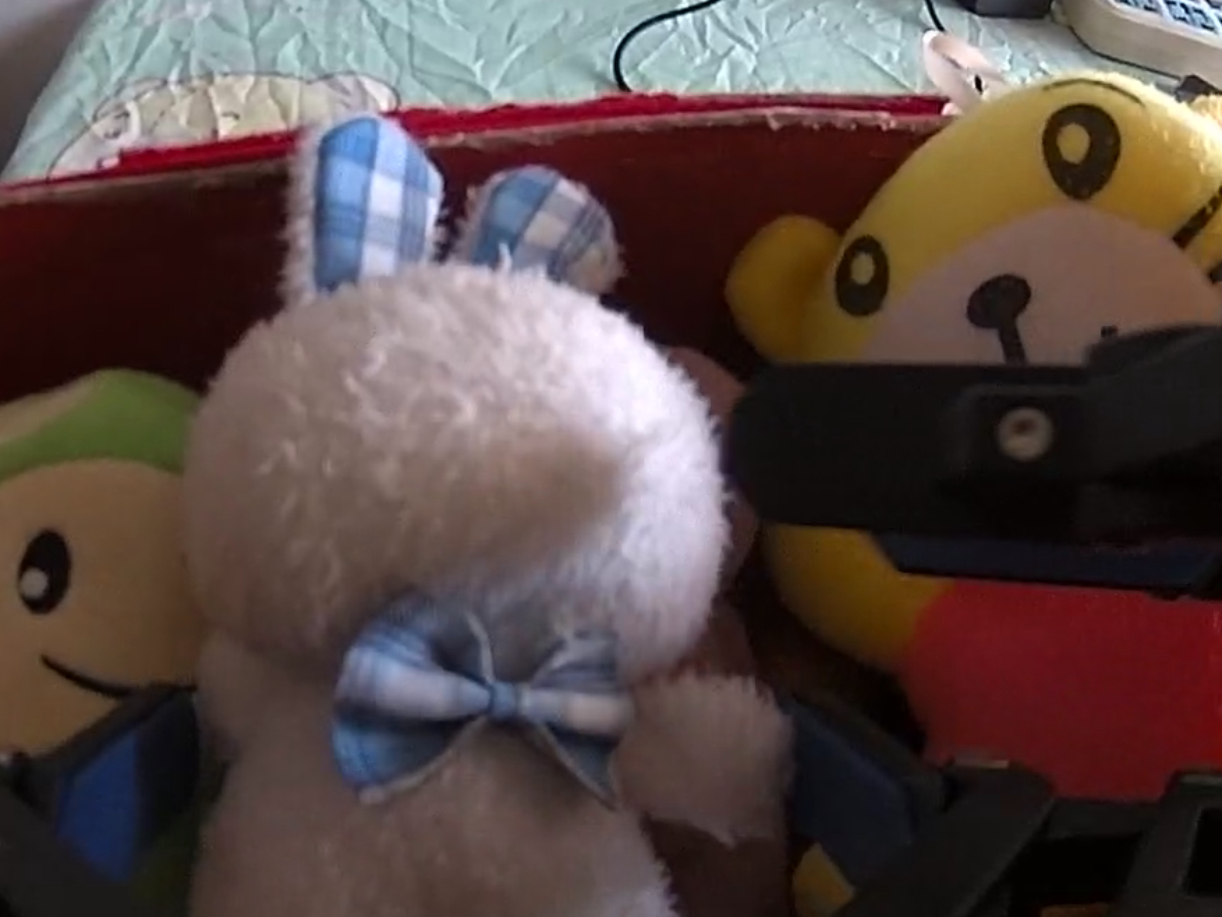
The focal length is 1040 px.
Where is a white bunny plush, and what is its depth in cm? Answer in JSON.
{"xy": [461, 526], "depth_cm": 11.6}
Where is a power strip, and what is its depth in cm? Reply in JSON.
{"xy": [1143, 17], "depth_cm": 46.1}
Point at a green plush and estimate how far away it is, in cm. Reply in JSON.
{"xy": [50, 602], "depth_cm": 14.5}
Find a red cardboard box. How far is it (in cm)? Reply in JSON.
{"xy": [144, 262], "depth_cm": 20.2}
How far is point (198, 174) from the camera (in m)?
0.190
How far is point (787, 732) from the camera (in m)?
0.132
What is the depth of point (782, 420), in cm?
10.3
